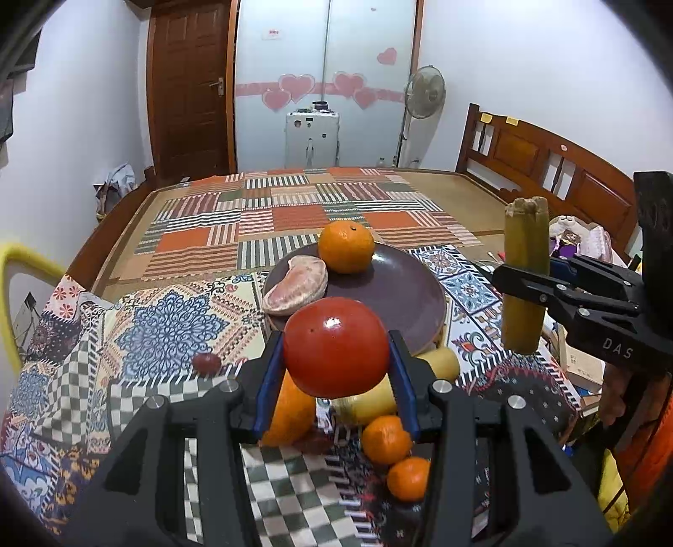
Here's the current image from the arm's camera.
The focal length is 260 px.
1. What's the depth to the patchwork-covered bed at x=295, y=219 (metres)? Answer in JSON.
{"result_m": 0.821}
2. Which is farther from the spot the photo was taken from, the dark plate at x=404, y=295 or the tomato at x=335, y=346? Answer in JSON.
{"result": "dark plate"}
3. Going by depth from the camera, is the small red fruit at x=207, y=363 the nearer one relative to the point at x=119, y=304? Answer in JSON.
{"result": true}
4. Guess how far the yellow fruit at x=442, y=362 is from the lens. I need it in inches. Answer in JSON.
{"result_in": 7.4}
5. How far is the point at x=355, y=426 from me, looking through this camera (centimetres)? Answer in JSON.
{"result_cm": 17.7}
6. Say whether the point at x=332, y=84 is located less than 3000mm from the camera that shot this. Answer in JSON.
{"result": true}
